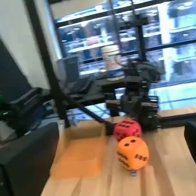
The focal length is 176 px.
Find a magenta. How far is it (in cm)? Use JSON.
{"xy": [127, 130], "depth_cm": 66.6}
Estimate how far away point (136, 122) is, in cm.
69.9
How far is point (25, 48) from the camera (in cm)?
296.3
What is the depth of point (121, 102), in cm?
59.7
